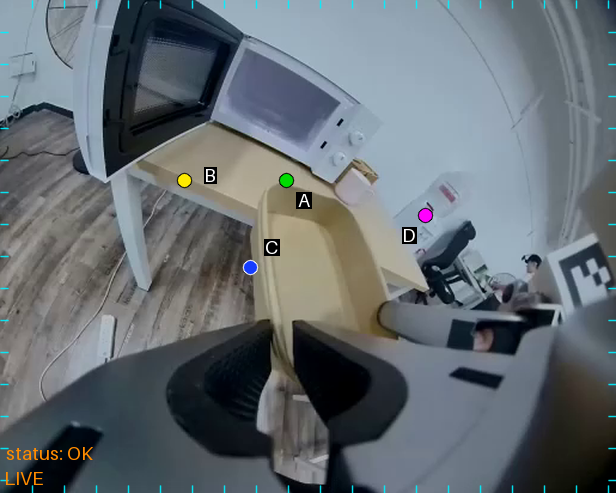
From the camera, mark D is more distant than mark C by 37.2 centimetres.
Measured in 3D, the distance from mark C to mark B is 89.2 centimetres.
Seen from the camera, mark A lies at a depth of 41.8 centimetres.
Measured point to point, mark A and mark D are 149.3 centimetres apart.
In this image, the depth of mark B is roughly 23.4 centimetres.
